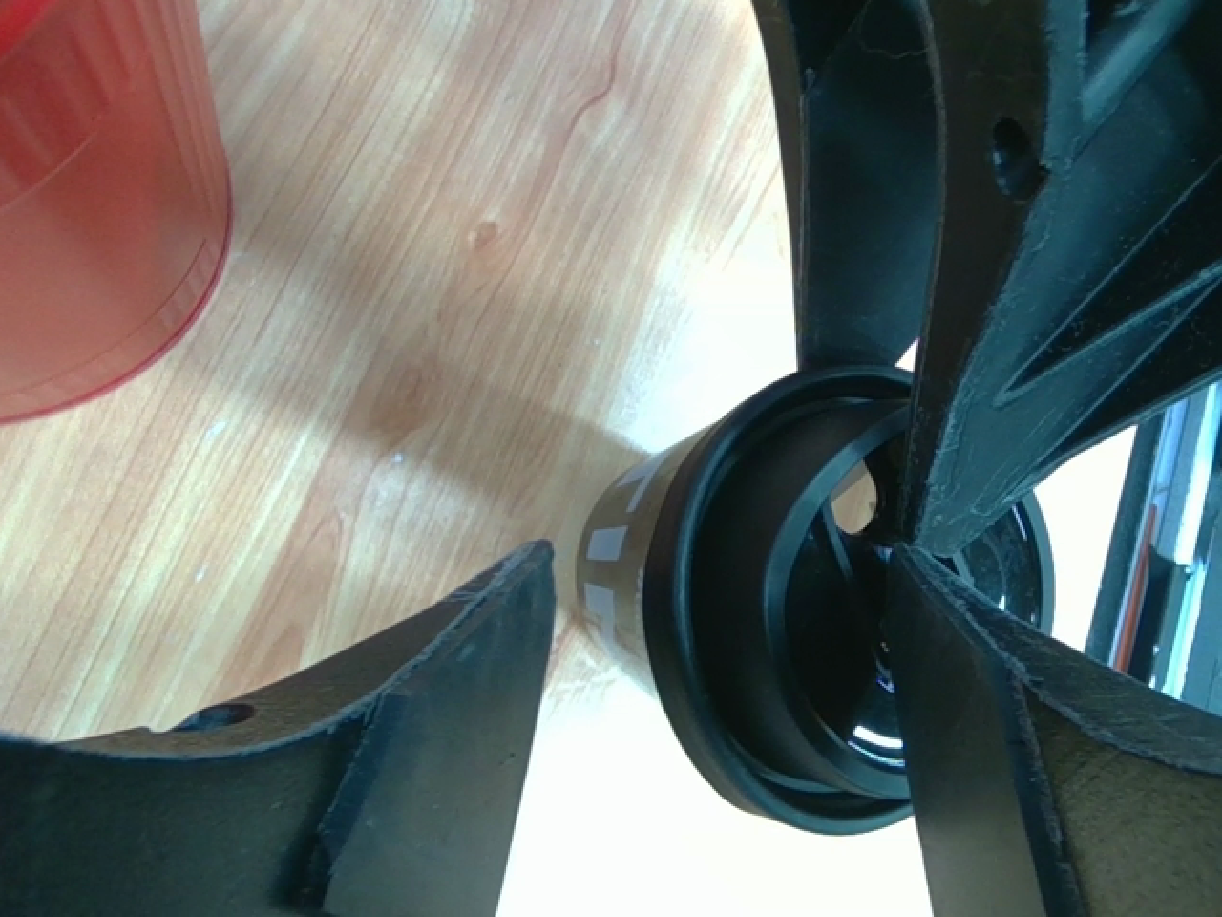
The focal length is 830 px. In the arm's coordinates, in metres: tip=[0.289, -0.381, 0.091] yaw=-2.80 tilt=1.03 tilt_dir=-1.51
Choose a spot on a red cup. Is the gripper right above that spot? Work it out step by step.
Red cup: pixel (62, 163)
Spot straight below the gripper: (715, 568)
Error right in the image ~ -0.094 m
Error up in the image ~ 0.048 m
Image right, in the arm's axes = (cos(yaw), sin(yaw)) = (cos(-2.80), sin(-2.80)) = (-0.942, -0.335)
Image up, in the arm's axes = (-sin(yaw), cos(yaw)) = (0.335, -0.942)
Move = error right * image right + error up * image up = -0.094 * (-0.942, -0.335) + 0.048 * (0.335, -0.942) = (0.105, -0.014) m
Target = tip + move = (0.289, -0.381) + (0.105, -0.014) = (0.394, -0.395) m
Length of the move = sqrt(0.105**2 + (-0.014)**2) = 0.106 m
Lined up (within 0.02 m)? 0.106 >= 0.02, so no
